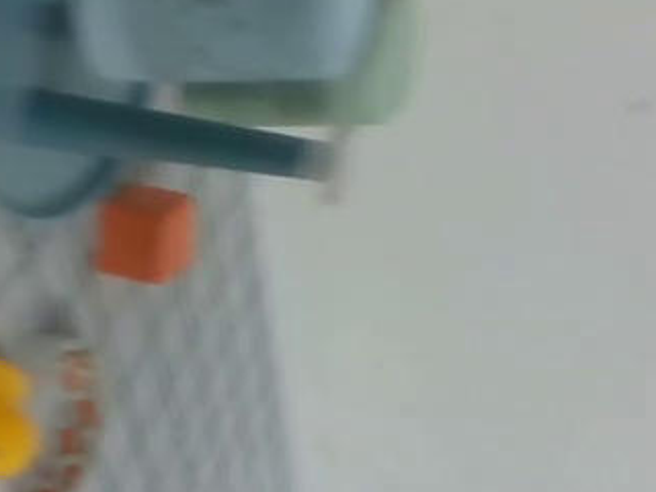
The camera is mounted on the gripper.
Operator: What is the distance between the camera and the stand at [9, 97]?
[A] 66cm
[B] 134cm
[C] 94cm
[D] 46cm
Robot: D
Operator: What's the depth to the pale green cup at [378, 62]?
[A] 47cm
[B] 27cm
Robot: A
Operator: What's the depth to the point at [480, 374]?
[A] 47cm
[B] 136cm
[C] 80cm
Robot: C
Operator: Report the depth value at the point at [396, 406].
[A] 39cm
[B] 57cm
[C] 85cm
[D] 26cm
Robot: C
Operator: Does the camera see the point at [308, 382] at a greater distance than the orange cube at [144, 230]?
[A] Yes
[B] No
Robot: A
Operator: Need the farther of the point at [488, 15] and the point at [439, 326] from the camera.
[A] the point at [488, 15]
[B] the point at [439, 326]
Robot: B
